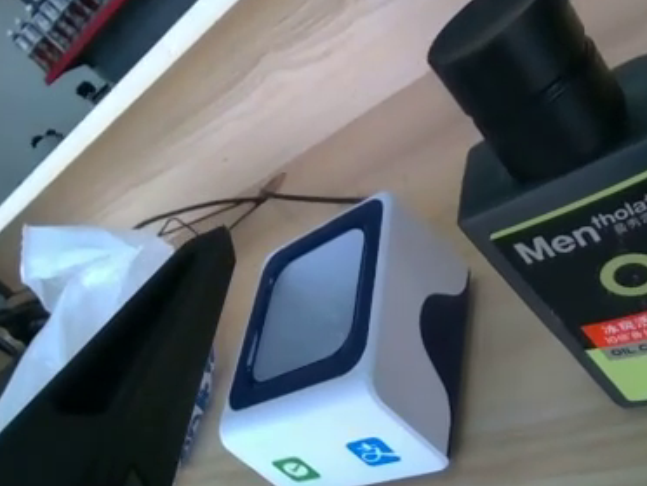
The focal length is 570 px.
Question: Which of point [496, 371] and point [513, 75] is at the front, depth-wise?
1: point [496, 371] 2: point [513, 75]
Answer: 2

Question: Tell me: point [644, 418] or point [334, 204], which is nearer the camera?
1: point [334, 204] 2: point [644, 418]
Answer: 2

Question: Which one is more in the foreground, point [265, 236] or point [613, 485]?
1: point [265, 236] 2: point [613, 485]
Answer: 2

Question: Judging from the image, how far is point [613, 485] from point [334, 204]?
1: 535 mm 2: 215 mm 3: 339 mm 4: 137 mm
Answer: 3

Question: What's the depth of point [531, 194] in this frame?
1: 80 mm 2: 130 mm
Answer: 2

